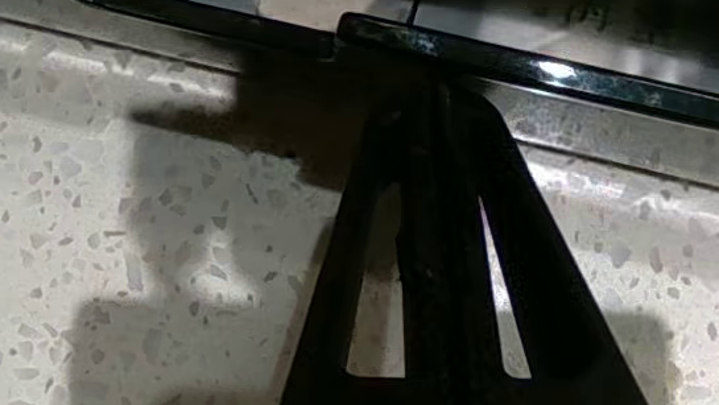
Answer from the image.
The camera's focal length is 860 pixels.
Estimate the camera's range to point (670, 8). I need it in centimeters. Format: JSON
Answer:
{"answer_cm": 10.9}
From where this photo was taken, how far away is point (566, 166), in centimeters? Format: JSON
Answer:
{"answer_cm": 16.7}
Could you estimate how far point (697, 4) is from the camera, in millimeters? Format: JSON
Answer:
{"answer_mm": 106}
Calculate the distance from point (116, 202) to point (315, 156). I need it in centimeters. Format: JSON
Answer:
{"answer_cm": 4.1}
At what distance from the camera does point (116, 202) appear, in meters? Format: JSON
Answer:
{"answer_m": 0.169}
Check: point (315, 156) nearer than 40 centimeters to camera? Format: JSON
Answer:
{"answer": true}
